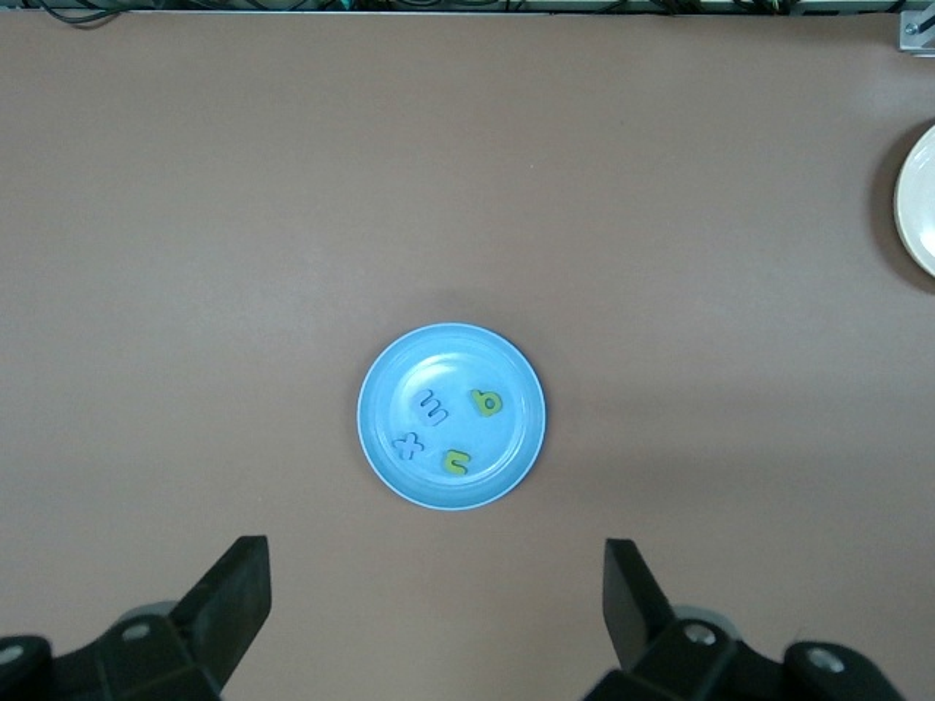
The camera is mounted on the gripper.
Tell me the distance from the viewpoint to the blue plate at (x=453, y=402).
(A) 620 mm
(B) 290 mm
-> A
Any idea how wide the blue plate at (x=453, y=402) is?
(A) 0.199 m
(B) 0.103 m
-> A
